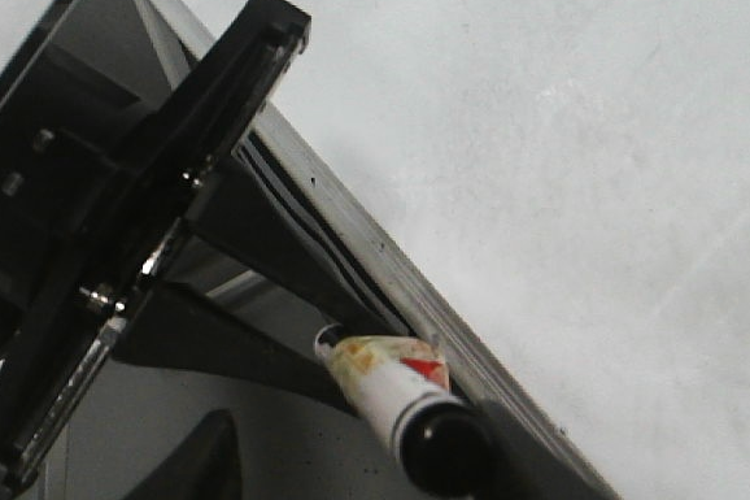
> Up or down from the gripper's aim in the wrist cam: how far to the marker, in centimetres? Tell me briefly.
Moving 0.8 centimeters up aligns it.
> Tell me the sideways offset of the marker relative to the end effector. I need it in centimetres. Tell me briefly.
It's 0.8 centimeters to the right.
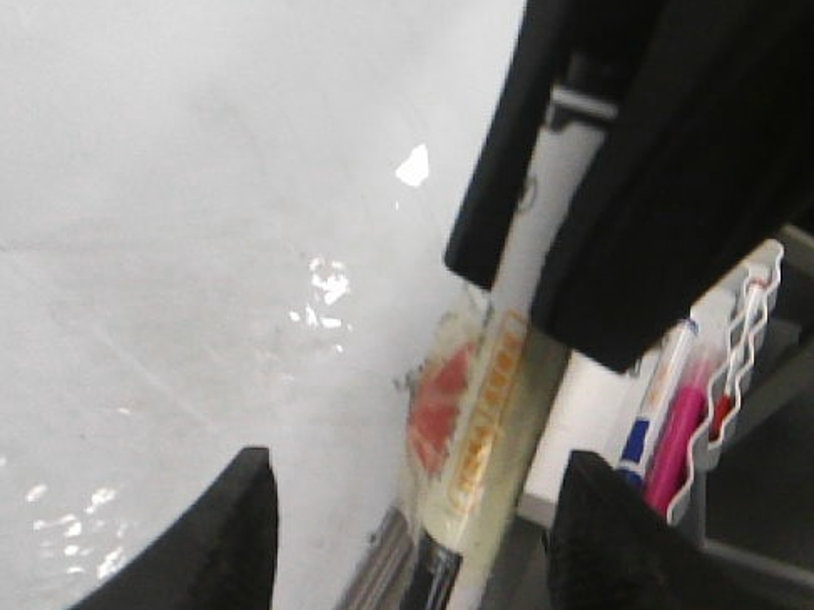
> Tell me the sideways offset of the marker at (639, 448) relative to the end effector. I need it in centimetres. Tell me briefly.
It's 12.2 centimeters to the right.
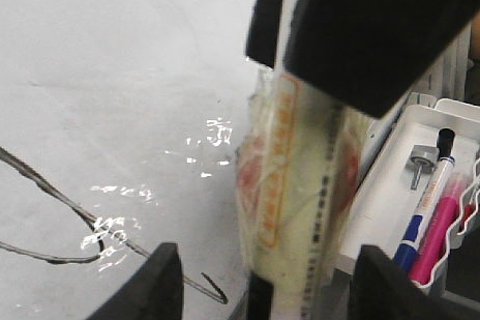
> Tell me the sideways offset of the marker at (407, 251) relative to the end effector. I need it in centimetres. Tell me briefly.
It's 12.0 centimeters to the right.
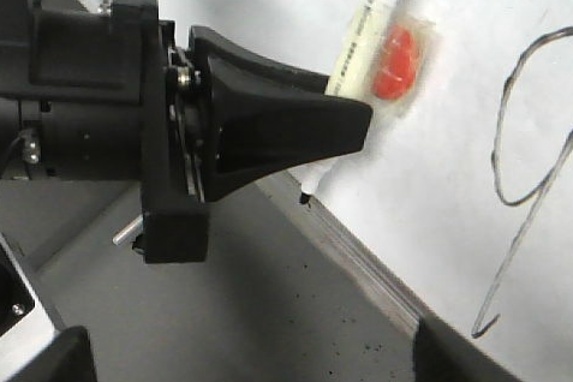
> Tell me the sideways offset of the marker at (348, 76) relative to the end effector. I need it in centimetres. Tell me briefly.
It's 4.1 centimeters to the right.
